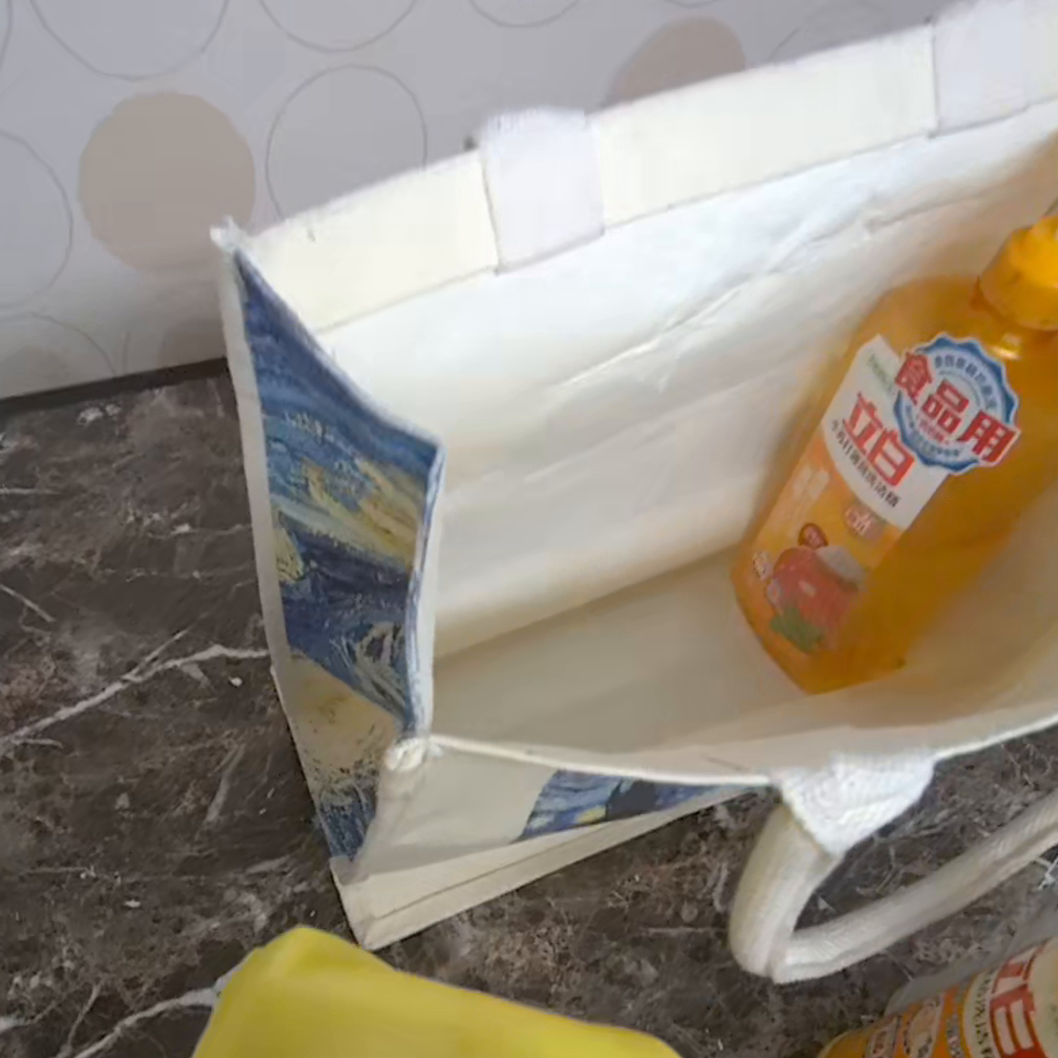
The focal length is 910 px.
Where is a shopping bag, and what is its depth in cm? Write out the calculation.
Position in the image: (529, 343)
Opposite edges: (801, 60), (1011, 872)
Size in pixels = √((1011 - 801)² + (872 - 60)²) = 839 px
Real size ≈ 26.5 cm
Depth = focal length · real size / size in pixels = 910 · 26.5 / 839 = 28.7 cm
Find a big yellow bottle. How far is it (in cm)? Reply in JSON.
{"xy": [962, 400], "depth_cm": 34.7}
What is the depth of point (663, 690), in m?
0.49
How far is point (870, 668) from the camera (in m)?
0.48
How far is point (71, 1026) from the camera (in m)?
0.40
